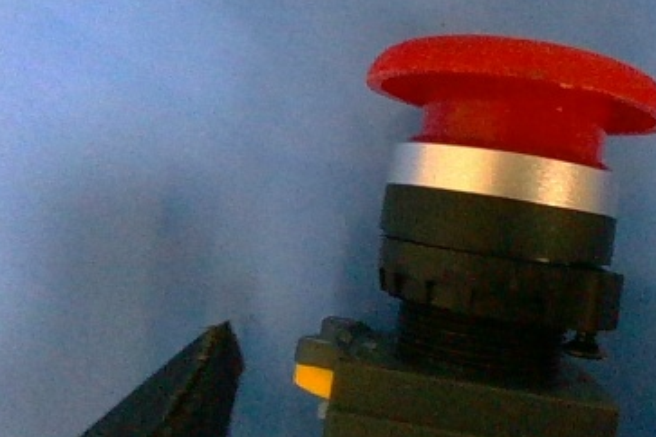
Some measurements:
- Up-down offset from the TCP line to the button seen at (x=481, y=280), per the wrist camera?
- 2 centimeters up
